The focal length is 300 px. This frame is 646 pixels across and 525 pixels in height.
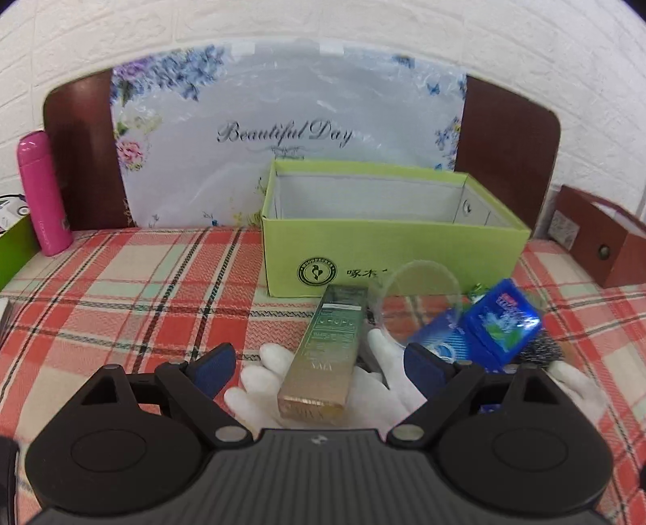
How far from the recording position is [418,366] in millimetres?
118

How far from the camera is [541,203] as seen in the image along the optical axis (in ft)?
1.371

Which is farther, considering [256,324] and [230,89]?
[230,89]

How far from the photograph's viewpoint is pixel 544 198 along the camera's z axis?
1.351 ft

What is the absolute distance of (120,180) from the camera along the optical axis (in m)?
0.357

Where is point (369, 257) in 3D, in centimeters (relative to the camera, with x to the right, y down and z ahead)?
(4.5, -1.5, 26.8)

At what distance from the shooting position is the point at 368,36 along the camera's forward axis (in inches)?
11.60

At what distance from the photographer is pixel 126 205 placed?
0.383m

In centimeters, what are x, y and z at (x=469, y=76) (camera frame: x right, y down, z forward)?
(20.6, -26.8, 30.7)

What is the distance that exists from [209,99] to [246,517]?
39.6 centimetres

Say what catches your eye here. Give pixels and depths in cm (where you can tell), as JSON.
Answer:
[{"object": "open green box", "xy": [395, 246], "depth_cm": 26.2}, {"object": "gold-green carton", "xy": [323, 355], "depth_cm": 18.4}, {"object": "white glove", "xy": [375, 387], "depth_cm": 18.6}, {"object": "clear round lid", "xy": [420, 299]}, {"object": "pink bottle", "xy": [42, 193]}, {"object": "floral bag", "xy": [282, 133], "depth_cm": 34.8}]

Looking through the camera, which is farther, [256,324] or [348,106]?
[348,106]

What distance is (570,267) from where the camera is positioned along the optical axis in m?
0.367

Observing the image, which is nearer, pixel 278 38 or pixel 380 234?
pixel 380 234

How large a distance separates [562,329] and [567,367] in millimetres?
140

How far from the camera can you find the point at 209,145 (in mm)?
347

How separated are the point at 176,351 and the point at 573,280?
53.3cm

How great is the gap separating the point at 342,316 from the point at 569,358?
0.265m
